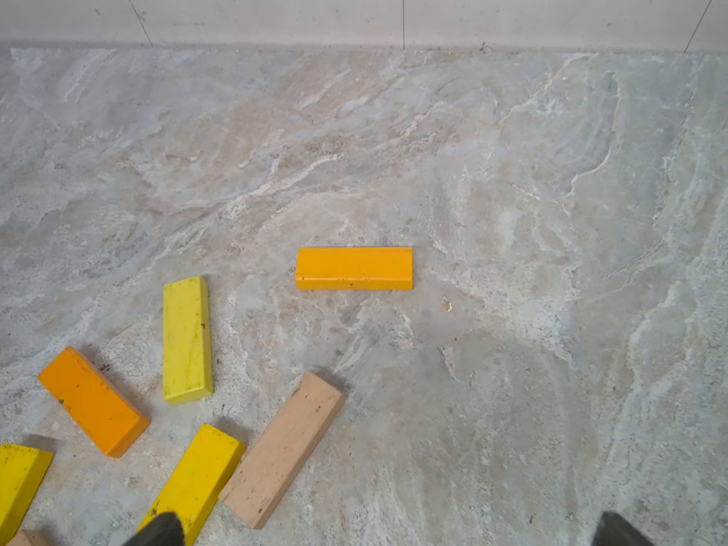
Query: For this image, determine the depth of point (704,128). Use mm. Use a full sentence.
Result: Point (704,128) appears at a camera distance of 386 mm.
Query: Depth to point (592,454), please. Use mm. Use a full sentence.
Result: Point (592,454) appears at a camera distance of 252 mm.
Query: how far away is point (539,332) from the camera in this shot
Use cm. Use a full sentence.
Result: Point (539,332) appears at a camera distance of 29.8 cm.
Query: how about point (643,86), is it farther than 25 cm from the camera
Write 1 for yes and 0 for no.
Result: 1
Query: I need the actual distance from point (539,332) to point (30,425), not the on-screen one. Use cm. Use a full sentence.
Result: distance from point (539,332) to point (30,425) is roughly 37.3 cm
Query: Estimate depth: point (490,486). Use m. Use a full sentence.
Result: Point (490,486) appears at a camera distance of 0.251 m.
